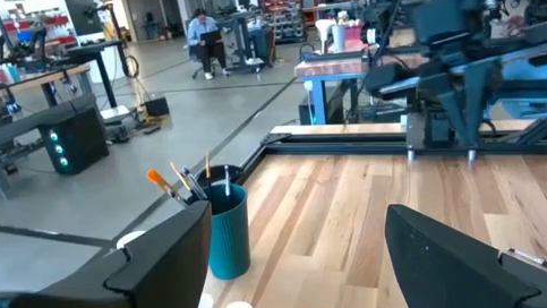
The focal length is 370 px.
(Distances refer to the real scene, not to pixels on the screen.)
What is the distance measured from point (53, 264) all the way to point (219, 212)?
1.997 meters

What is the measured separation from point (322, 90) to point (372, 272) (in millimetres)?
1423

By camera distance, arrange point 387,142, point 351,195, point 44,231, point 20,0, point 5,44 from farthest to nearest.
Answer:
1. point 20,0
2. point 5,44
3. point 44,231
4. point 387,142
5. point 351,195

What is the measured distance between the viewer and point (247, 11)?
5.034 metres

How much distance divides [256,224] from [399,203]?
0.760 feet

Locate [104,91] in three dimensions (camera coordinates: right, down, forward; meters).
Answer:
(-1.905, -0.708, 4.119)

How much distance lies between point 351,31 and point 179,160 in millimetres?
1863

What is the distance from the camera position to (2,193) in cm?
296.0

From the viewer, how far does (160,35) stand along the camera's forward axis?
5098 mm

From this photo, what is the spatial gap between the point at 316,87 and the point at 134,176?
1.877 metres

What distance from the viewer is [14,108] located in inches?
122.05

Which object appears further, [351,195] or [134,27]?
[134,27]

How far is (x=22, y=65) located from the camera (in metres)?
3.053

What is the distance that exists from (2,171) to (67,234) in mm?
1185

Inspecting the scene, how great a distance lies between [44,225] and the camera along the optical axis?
243.5 centimetres

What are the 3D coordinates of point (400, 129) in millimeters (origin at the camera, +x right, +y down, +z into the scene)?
(292, -56, 851)

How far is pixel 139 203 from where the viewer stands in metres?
2.564

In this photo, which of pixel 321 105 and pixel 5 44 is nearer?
pixel 321 105

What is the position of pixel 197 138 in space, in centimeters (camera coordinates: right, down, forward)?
(-74.6, -14.8, 360.3)

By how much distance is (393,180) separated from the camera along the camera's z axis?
657 mm

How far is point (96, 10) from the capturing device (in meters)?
3.557

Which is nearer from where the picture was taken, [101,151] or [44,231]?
[44,231]

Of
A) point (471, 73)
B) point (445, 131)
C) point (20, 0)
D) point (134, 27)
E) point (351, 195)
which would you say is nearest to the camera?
point (471, 73)
